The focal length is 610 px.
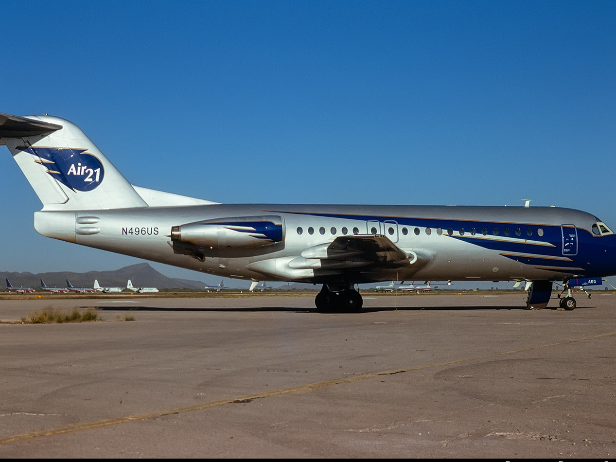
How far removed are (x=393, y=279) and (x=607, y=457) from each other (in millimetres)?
20416

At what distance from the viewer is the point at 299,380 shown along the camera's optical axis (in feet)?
26.0

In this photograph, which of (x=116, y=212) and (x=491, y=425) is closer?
(x=491, y=425)

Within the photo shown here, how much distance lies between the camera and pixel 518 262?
84.1 ft

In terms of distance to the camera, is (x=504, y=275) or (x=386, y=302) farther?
(x=386, y=302)

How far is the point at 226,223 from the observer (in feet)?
74.4

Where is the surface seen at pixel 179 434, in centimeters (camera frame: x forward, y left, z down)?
(504, 107, 169)

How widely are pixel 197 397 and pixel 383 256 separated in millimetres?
17480

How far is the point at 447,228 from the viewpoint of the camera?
25.0m

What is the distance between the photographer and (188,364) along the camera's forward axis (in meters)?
9.28

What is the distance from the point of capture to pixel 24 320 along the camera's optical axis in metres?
17.5

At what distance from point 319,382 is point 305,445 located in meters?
2.99

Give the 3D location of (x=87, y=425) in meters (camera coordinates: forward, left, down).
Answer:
(5.27, 1.92, 1.70)

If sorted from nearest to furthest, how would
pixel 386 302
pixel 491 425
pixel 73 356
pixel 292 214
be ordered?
pixel 491 425
pixel 73 356
pixel 292 214
pixel 386 302

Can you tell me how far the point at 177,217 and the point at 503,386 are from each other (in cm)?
1723

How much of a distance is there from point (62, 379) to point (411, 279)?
19.6 m

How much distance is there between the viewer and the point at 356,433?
5.22 meters

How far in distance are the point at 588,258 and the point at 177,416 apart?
24.7 metres

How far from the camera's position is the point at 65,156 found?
73.4ft

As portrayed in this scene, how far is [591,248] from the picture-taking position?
26422 mm

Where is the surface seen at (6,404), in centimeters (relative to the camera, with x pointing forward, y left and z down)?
(603, 301, 173)

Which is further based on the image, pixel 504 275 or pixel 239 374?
pixel 504 275

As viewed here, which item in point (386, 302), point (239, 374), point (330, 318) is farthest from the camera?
point (386, 302)
